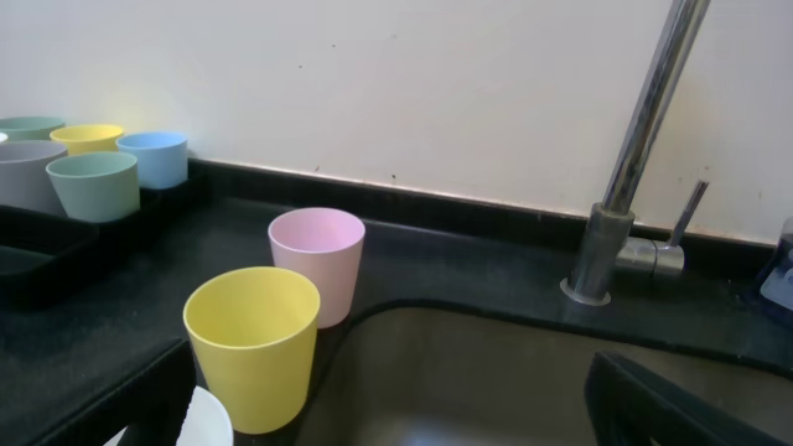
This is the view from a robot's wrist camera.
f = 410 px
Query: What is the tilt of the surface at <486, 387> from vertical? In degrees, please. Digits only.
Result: 87
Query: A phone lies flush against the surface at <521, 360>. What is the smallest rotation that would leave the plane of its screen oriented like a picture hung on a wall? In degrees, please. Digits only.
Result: 22
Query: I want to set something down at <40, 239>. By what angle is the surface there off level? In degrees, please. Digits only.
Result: 88
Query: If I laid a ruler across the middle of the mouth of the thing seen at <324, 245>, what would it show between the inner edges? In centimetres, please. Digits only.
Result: 6.4
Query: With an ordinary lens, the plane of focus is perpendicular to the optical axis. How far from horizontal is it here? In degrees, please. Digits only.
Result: 63
